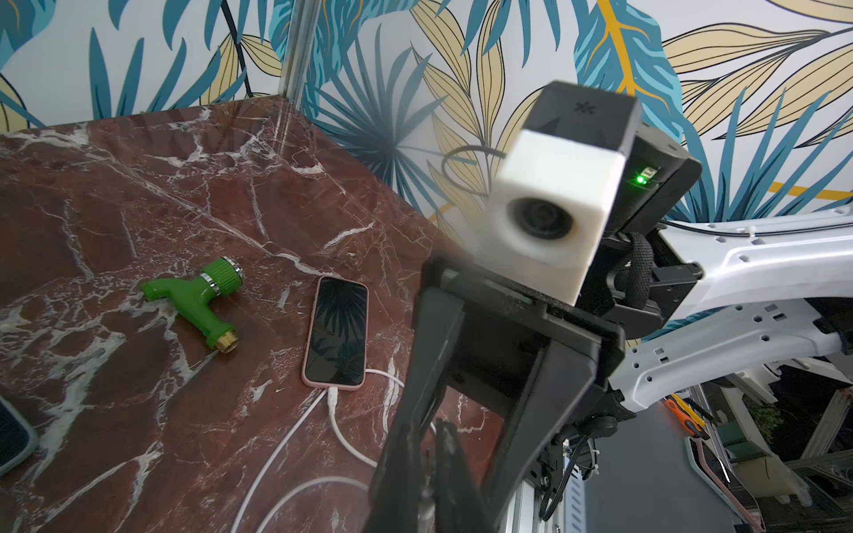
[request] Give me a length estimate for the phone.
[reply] approximately 15.0 centimetres
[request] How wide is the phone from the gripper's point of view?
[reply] approximately 7.5 centimetres
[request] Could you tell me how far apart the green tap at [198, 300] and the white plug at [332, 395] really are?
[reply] approximately 17.4 centimetres
